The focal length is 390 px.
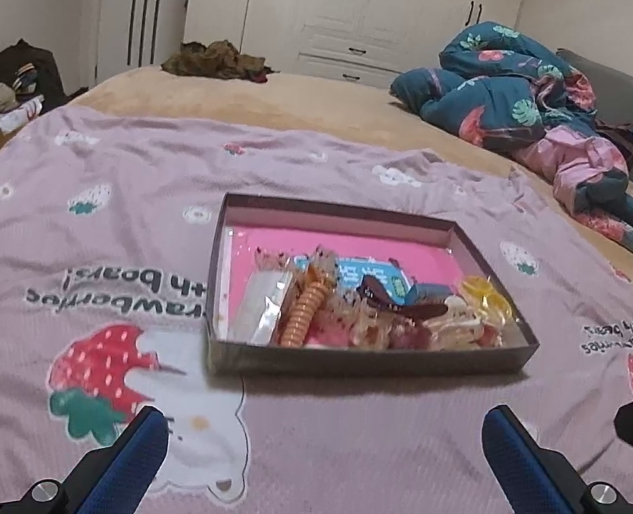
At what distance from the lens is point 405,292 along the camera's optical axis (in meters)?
0.404

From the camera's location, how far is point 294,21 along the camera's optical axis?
2.292 meters

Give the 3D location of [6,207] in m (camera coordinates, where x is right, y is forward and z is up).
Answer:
(-0.389, 0.371, 0.077)

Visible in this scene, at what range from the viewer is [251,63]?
4.607ft

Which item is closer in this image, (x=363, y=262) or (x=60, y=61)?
(x=363, y=262)

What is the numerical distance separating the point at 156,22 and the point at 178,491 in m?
3.424

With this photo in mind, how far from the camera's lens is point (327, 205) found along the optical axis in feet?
1.531

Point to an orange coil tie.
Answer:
[300, 314]

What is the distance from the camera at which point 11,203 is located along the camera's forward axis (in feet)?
1.247

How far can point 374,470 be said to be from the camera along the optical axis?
227 mm

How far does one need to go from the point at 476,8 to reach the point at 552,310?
2.875 metres

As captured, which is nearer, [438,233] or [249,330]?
[249,330]

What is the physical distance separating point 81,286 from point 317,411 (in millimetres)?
243

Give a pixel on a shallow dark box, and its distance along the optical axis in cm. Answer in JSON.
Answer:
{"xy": [367, 360], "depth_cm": 28.4}

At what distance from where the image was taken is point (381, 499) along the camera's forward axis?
0.209 m

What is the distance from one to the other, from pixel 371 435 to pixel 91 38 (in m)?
3.589

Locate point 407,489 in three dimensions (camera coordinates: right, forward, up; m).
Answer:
(0.061, 0.217, -0.152)

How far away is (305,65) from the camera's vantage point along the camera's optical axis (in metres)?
2.489

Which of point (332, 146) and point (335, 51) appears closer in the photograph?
point (332, 146)
